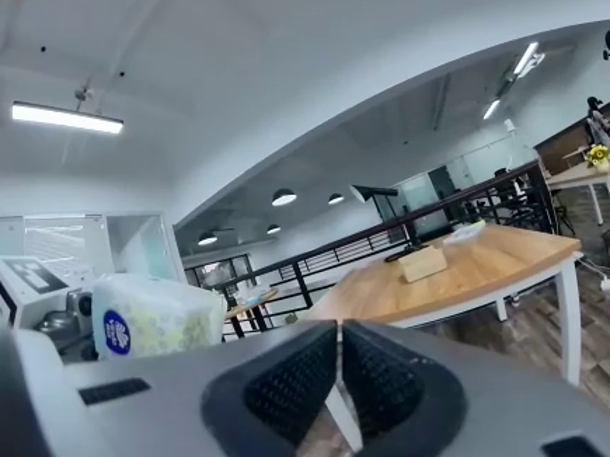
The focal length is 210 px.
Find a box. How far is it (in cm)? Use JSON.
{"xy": [429, 261], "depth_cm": 74.7}
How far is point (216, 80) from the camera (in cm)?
257.2
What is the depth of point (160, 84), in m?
2.138
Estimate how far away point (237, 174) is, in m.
2.451
